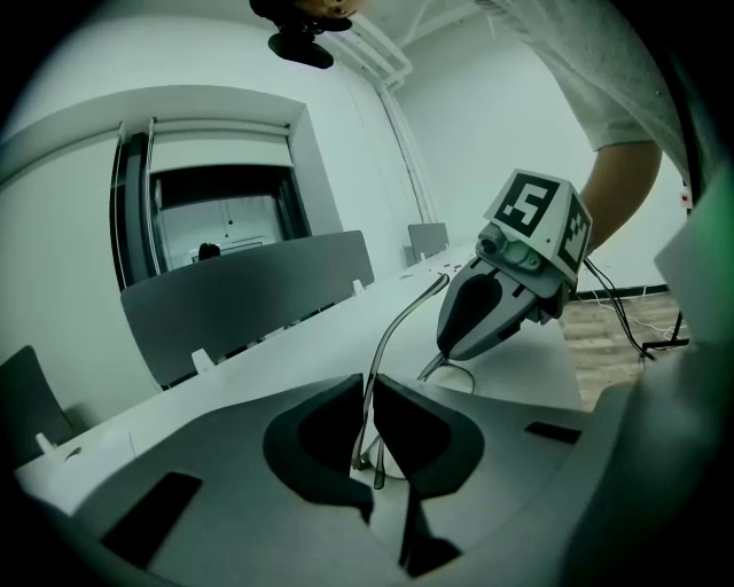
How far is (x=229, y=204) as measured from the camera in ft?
2.756

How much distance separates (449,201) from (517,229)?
1826 millimetres

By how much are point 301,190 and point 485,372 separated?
1105 millimetres

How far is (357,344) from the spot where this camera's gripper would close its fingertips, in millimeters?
223

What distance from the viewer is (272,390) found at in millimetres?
238

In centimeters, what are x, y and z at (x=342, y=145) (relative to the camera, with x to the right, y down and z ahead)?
(-15.0, -85.4, 83.1)

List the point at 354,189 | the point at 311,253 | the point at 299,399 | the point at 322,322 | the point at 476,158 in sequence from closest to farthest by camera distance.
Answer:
the point at 299,399 < the point at 322,322 < the point at 311,253 < the point at 354,189 < the point at 476,158

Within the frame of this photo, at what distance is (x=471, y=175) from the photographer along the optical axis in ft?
4.420

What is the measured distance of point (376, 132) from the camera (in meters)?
1.143

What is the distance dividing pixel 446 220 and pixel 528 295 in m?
1.833

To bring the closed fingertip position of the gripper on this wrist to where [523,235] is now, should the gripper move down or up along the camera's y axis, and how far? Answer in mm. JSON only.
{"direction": "up", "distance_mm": 100}

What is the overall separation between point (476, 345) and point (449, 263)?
79.0 centimetres

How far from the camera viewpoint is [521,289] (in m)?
0.129

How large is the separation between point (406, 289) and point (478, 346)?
0.463m

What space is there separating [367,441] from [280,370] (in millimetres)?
227

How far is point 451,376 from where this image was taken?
0.180m

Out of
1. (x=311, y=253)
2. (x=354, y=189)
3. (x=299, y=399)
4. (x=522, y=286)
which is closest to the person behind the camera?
(x=299, y=399)

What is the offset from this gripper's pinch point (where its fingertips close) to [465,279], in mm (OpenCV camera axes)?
(105, -67, 77)

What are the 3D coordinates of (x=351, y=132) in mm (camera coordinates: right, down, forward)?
(-109, -1047, 904)

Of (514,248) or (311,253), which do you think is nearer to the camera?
(514,248)

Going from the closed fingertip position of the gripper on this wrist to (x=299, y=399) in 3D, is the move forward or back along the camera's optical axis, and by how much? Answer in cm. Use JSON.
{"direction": "back", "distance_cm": 4.4}

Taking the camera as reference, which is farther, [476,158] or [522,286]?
[476,158]

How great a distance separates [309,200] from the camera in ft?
2.835

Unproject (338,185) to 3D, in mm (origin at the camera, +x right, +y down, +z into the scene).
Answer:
(-148, -536, 792)

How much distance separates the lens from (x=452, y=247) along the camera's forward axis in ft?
5.143

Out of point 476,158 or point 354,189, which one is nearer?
point 354,189

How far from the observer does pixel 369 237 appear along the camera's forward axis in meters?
0.942
